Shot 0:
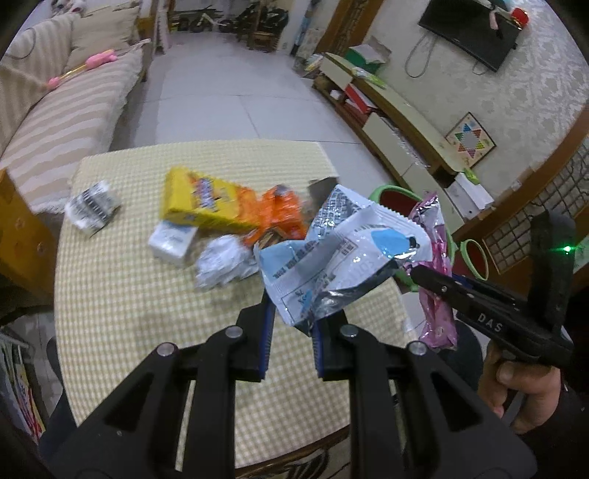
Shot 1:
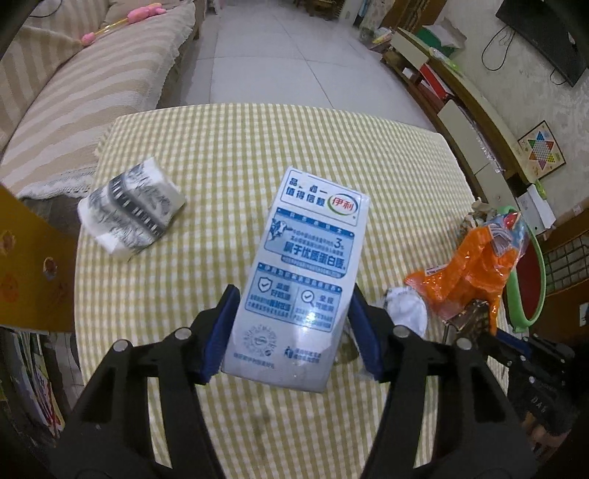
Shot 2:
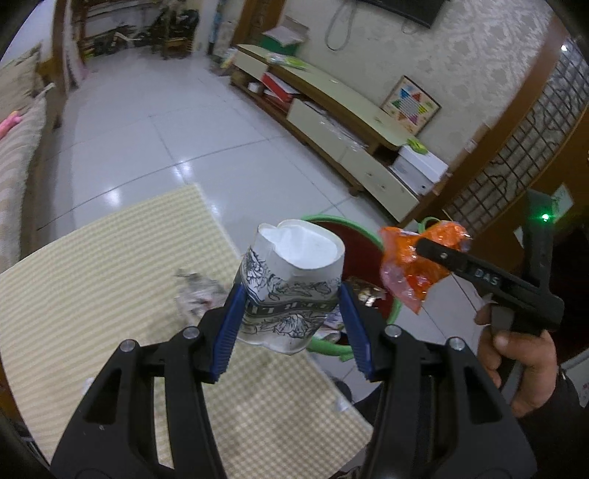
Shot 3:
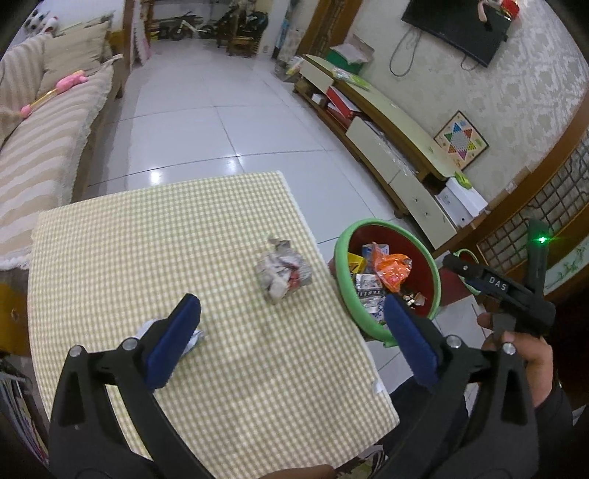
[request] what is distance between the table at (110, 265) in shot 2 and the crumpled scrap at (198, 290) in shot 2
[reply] 16.9cm.
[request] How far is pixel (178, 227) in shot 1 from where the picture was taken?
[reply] 17.9cm.
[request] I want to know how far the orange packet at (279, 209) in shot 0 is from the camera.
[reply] 30.3cm.
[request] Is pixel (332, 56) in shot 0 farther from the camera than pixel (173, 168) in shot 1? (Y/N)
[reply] Y.
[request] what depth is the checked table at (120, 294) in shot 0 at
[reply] 21.8cm.
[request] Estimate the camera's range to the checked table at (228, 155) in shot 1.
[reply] 21.8cm.
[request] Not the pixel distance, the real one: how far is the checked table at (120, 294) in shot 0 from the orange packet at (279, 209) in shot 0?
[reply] 24.5cm.
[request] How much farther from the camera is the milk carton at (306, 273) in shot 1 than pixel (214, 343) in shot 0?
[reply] 4.0cm.
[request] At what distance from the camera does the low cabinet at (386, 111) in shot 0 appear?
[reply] 122.4cm.
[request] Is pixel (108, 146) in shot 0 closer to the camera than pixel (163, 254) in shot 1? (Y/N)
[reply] N.
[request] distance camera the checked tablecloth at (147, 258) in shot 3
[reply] 29.0cm.
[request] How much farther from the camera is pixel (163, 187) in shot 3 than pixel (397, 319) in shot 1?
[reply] 22.6cm.
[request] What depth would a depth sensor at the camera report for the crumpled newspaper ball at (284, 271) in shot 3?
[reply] 29.8cm.
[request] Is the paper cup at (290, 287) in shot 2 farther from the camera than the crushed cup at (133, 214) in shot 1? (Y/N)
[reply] N.
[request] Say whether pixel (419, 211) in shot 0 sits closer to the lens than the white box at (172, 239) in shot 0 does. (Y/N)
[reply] Y.
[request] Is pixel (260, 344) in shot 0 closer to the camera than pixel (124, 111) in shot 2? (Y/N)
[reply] Y.
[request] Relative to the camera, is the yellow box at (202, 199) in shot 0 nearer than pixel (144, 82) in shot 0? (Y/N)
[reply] Y.
